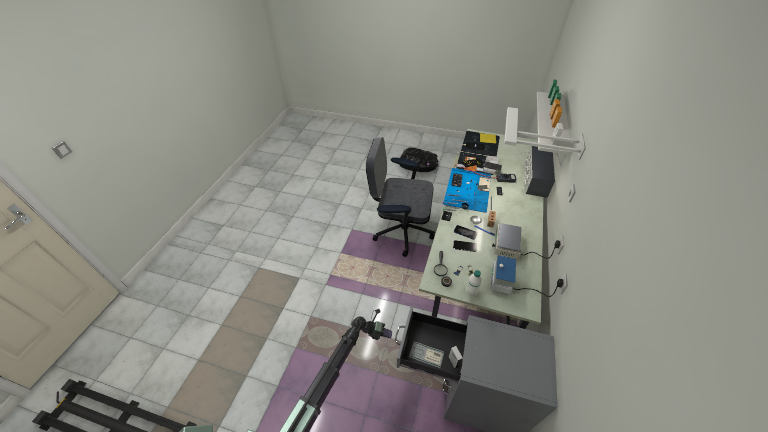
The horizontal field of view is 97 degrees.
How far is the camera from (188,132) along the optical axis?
3.221 metres

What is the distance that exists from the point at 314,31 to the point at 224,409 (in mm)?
3826

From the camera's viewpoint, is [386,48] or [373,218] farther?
[386,48]

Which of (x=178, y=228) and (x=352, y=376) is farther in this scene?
(x=178, y=228)

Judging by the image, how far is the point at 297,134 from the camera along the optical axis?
4494mm

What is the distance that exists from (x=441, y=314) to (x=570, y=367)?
122.3 centimetres

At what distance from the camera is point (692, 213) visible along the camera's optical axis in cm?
96.4

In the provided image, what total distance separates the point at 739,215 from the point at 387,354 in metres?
2.130

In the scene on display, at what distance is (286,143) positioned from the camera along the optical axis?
4.354 meters

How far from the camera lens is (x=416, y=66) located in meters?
3.933

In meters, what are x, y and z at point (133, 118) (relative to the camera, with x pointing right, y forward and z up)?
(-1.949, 2.676, 0.758)

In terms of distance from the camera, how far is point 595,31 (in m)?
2.235

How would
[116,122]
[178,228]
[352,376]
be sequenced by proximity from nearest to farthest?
1. [352,376]
2. [116,122]
3. [178,228]

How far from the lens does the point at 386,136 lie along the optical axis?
4.446 metres

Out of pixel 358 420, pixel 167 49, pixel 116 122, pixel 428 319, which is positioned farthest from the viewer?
pixel 167 49

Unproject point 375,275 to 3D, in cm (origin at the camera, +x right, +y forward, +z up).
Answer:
(-7.3, 297.1, -51.4)

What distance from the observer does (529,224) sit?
235.7 centimetres

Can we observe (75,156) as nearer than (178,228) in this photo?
Yes

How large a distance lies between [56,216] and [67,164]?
354 millimetres

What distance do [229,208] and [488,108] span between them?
3.100 meters

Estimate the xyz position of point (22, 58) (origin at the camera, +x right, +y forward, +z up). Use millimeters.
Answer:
(-2067, 1967, 900)

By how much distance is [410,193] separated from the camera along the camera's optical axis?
299.0cm

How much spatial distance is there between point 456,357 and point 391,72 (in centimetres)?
334.3
